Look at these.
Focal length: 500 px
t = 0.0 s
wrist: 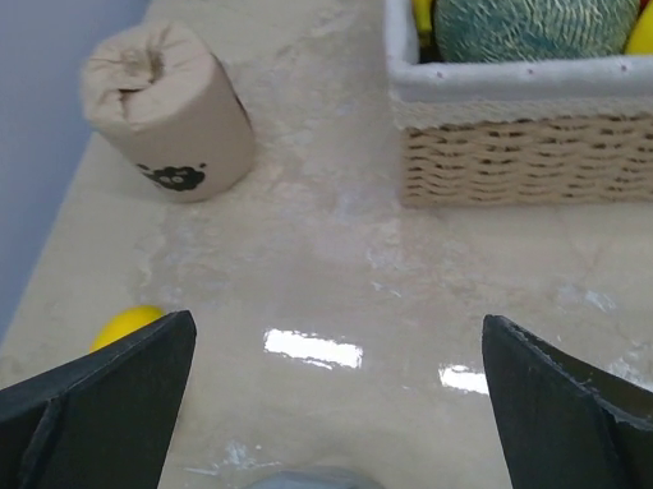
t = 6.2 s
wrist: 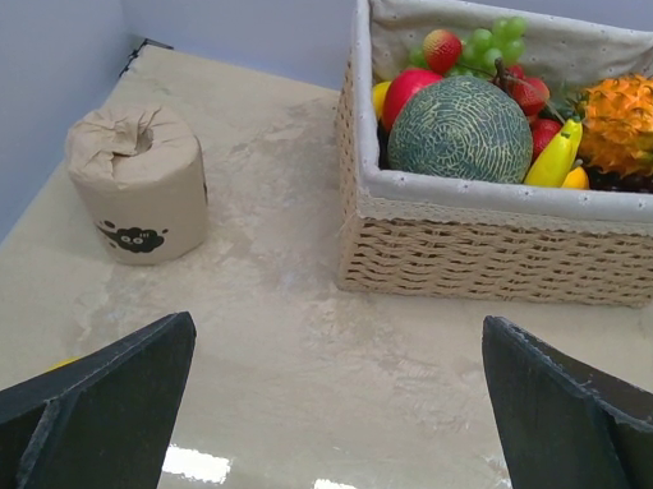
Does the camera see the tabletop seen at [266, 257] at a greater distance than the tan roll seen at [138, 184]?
Yes.

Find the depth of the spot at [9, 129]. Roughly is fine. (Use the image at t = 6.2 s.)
Looks like 51 cm.

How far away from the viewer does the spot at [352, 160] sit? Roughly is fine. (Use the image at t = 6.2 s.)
Estimated at 47 cm.

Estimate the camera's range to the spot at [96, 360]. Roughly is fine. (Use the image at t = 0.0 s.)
11 cm.

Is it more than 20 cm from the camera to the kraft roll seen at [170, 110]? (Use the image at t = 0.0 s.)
Yes.

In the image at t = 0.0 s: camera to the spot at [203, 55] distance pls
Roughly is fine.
I'd say 38 cm.

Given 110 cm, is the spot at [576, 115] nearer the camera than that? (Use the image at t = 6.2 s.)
Yes.

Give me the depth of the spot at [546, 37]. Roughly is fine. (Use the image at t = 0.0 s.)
Estimated at 26 cm.

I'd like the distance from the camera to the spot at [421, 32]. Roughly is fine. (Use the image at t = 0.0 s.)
Maybe 39 cm.

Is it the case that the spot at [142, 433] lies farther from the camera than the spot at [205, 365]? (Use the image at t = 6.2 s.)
No.

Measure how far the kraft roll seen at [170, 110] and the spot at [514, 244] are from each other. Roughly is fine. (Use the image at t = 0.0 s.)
Straight line: 29 cm.

